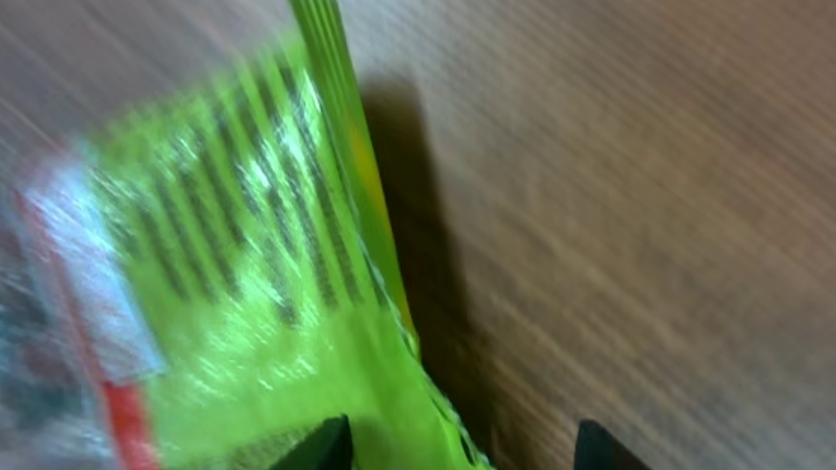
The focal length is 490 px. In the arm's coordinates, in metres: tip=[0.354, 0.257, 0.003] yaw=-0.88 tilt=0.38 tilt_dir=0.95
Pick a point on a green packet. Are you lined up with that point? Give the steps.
Green packet: pixel (223, 184)
Going straight down, the gripper lands at: (469, 412)
Offset right in the image: about -0.058 m
Offset up in the image: about 0.052 m
Image right, in the arm's axes = (cos(yaw), sin(yaw)) = (cos(-0.88), sin(-0.88)) = (0.637, -0.771)
Image up, in the arm's axes = (-sin(yaw), cos(yaw)) = (0.771, 0.637)
Move = offset right * image right + offset up * image up = -0.058 * (0.637, -0.771) + 0.052 * (0.771, 0.637) = (0.003, 0.078) m
Goal = tip + move = (0.354, 0.257) + (0.003, 0.078) = (0.357, 0.335) m
Distance to move = sqrt(0.003^2 + 0.078^2) = 0.078 m
Lined up (within 0.02 m)? 0.078 >= 0.02, so no
